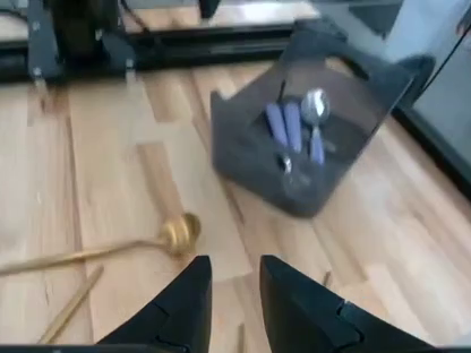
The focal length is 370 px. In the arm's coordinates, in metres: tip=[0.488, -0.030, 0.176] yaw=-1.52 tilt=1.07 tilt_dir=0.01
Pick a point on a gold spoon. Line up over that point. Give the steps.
Gold spoon: pixel (177, 238)
Spot straight below the gripper: below the picture
Error right in the picture ~ -0.024 m
Error up in the picture ~ 0.129 m
Picture right, in the arm's axes = (cos(yaw), sin(yaw)) = (cos(-1.52), sin(-1.52)) = (0.051, -0.999)
Picture up, in the arm's axes = (-sin(yaw), cos(yaw)) = (0.999, 0.051)
Move = error right * picture right + error up * picture up = -0.024 * (0.051, -0.999) + 0.129 * (0.999, 0.051) = (0.128, 0.031) m
New position = tip + move = (0.488, -0.030) + (0.128, 0.031) = (0.616, 0.001) m
Distance to move = sqrt(0.128**2 + 0.031**2) = 0.132 m
Already lined up (within 0.02 m)? 0.132 >= 0.02, so no
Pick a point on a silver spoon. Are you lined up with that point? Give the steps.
Silver spoon: pixel (315, 102)
Spot straight below the gripper: below the picture
Error right in the picture ~ 0.128 m
Error up in the picture ~ 0.319 m
Picture right, in the arm's axes = (cos(yaw), sin(yaw)) = (cos(-1.52), sin(-1.52)) = (0.051, -0.999)
Picture up, in the arm's axes = (-sin(yaw), cos(yaw)) = (0.999, 0.051)
Move = error right * picture right + error up * picture up = 0.128 * (0.051, -0.999) + 0.319 * (0.999, 0.051) = (0.325, -0.112) m
New position = tip + move = (0.488, -0.030) + (0.325, -0.112) = (0.813, -0.142) m
Distance to move = sqrt(0.325**2 + (-0.112)**2) = 0.344 m
Lined up (within 0.02 m)? 0.344 >= 0.02, so no
